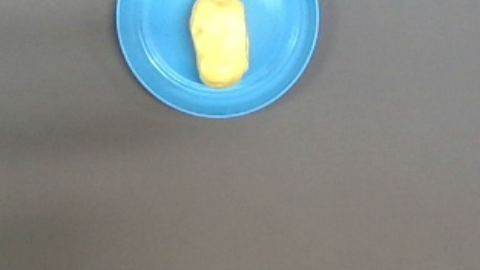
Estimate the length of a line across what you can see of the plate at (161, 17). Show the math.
Real span ≈ 19.5 cm
Opposite edges: (117, 16), (318, 16)
Apparent span = 318 − 117 = 201 px
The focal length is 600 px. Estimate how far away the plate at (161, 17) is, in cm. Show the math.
Distance from the camera = focal length × real span / apparent span = 600 × 19.5 / 201 = 58.2 cm
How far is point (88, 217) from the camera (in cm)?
64.5
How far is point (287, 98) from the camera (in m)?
0.62
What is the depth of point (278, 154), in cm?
63.3
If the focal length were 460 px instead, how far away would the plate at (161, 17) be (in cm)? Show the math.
Distance from the camera = focal length × real span / apparent span = 460 × 19.5 / 201 = 44.6 cm
